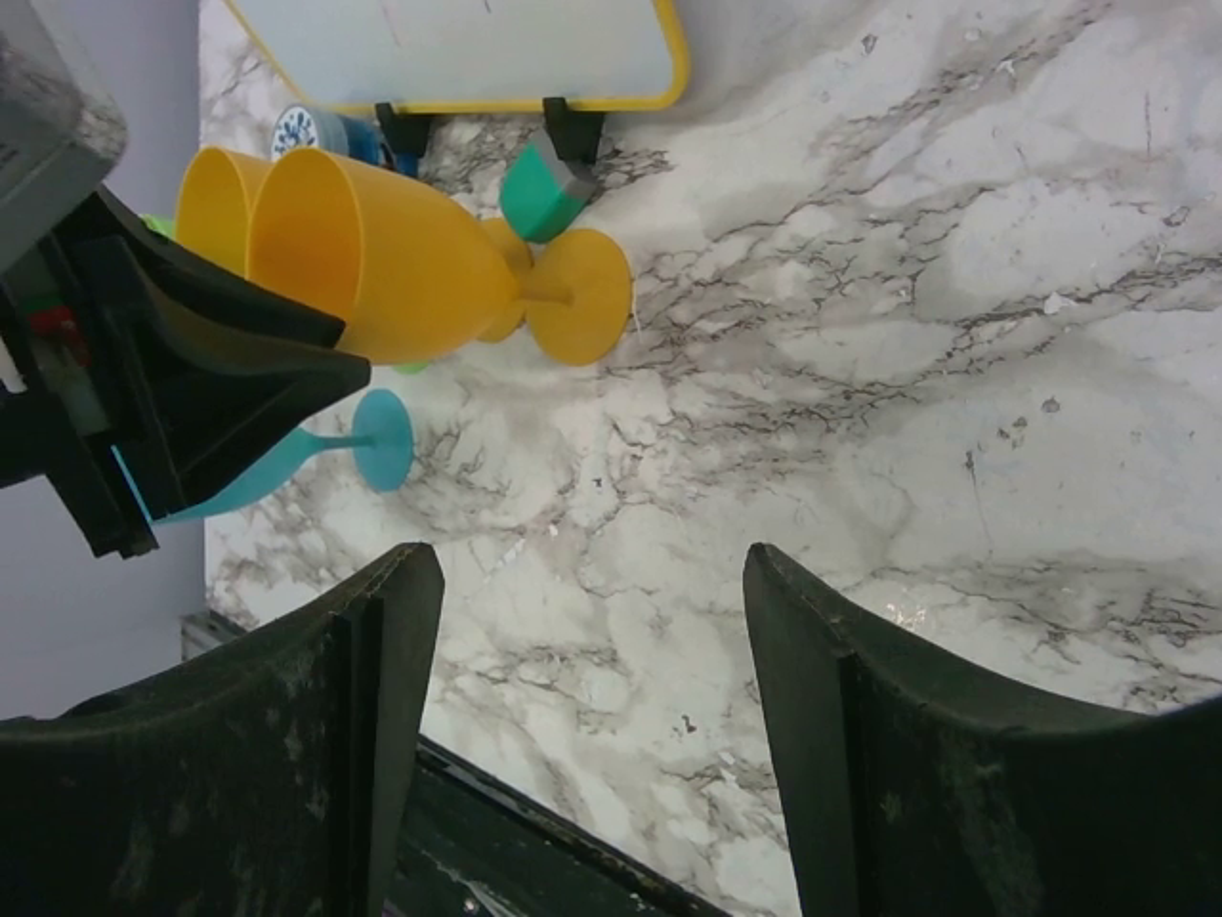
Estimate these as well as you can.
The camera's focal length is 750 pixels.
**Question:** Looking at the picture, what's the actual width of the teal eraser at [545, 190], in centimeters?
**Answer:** Roughly 4.7 centimeters.

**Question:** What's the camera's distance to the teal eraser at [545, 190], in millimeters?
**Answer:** Roughly 399 millimeters.

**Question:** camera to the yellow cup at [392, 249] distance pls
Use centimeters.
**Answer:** Roughly 27.1 centimeters.

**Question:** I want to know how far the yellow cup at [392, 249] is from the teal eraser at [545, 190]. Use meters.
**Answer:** Roughly 0.152 meters.

